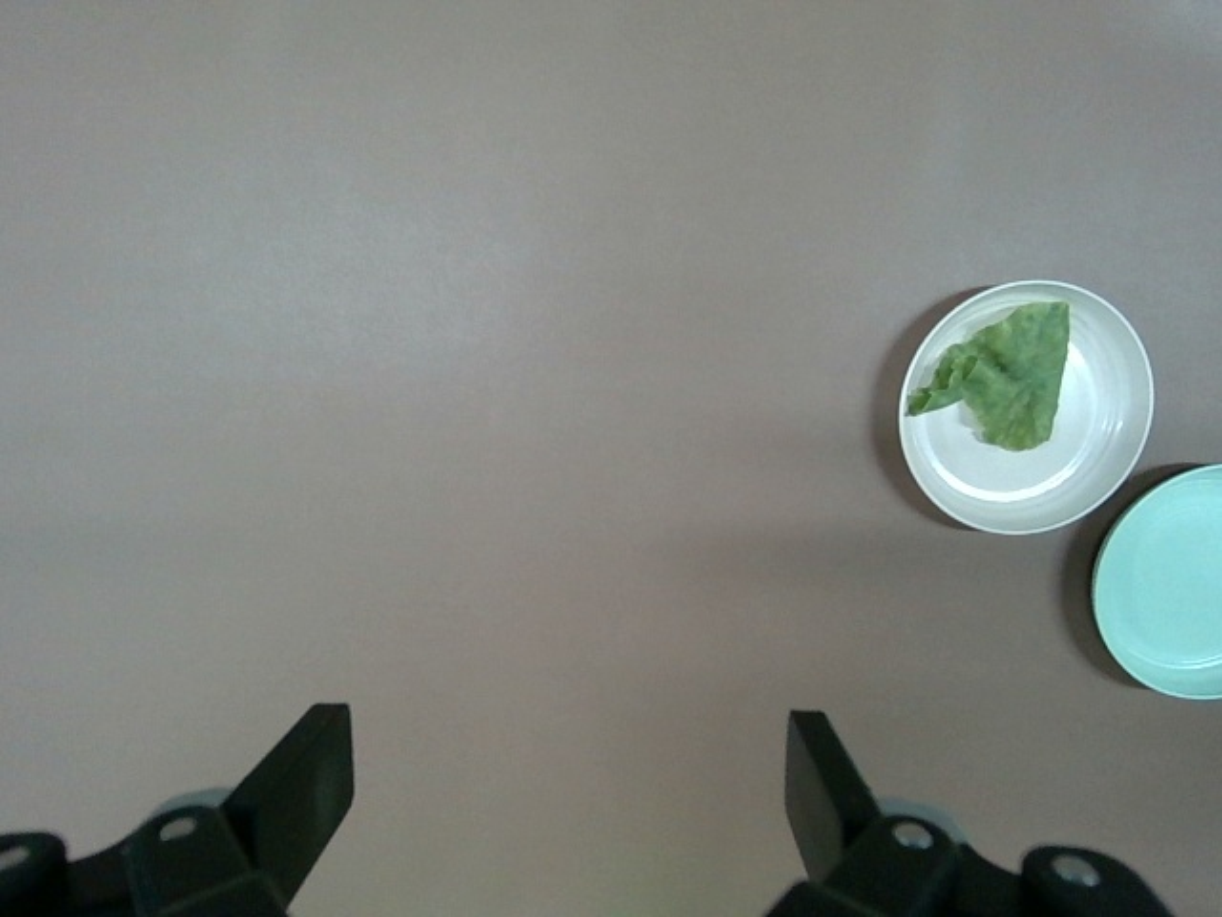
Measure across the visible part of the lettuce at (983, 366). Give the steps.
Actual size ≈ 9.3 cm
Opposite edges: (940, 358), (1060, 381)
Size in pixels = √((1060 - 940)² + (381 - 358)²) = 122 px
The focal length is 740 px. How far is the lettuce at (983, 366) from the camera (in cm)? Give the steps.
Depth = focal length × actual size / size in pixels = 740 × 9.3 / 122 = 56.4 cm
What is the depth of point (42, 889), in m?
0.095
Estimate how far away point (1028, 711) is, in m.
0.637
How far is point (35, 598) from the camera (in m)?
0.622
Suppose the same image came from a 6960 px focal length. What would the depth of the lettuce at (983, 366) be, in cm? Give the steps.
Depth = focal length × actual size / size in pixels = 6960 × 9.3 / 122 = 530.6 cm
